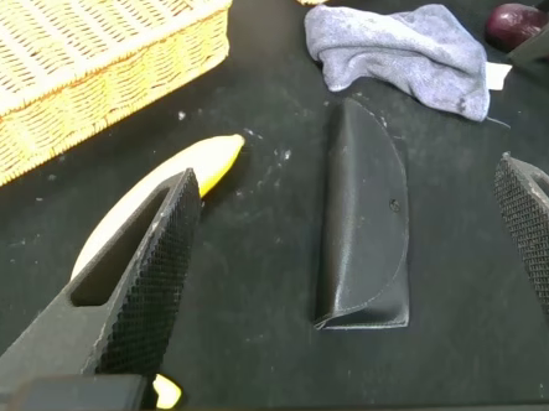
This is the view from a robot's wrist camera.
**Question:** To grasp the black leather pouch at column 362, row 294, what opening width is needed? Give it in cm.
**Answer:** It's about 6.3cm across.

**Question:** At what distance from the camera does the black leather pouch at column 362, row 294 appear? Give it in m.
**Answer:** Its depth is about 0.262m.

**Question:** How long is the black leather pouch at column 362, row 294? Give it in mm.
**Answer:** I'd put the black leather pouch at column 362, row 294 at 170mm.

